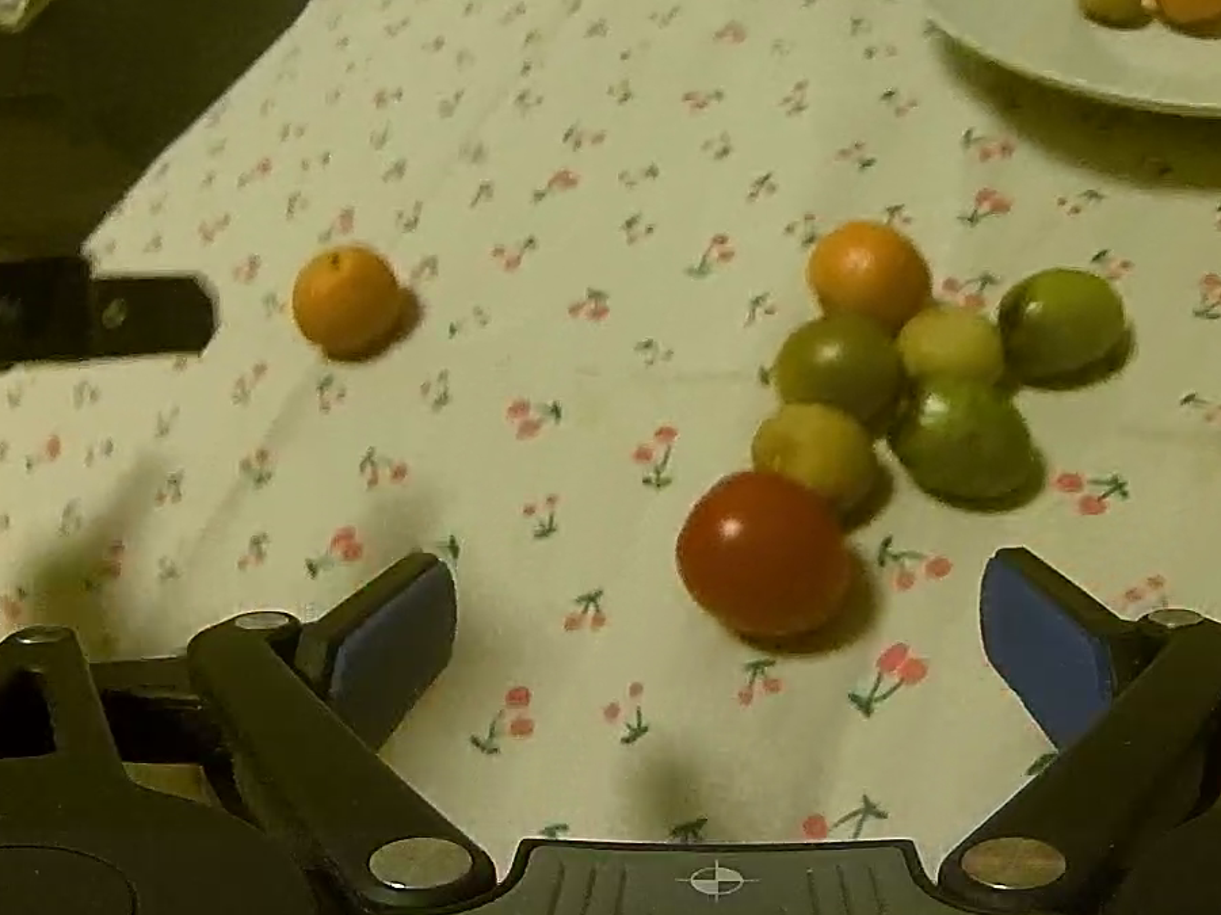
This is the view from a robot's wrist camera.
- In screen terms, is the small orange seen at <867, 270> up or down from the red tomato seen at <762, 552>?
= up
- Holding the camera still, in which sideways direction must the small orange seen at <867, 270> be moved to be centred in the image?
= left
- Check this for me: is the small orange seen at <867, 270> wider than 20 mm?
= Yep.
